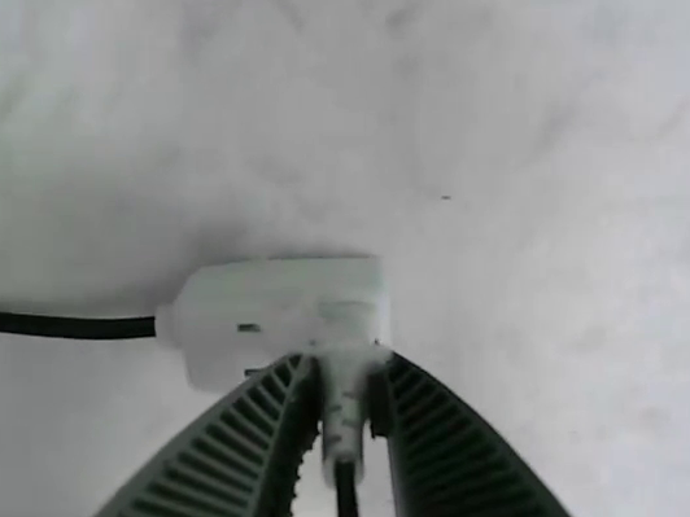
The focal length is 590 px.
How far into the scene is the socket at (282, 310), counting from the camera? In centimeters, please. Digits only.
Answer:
13.2
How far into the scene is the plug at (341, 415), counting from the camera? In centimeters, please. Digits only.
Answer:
11.4
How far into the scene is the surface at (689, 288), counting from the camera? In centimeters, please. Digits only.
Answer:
12.2
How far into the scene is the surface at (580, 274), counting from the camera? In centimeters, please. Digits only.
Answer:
12.4
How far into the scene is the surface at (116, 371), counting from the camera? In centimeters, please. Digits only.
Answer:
15.5
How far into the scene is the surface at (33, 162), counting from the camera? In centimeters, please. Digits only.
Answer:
12.8
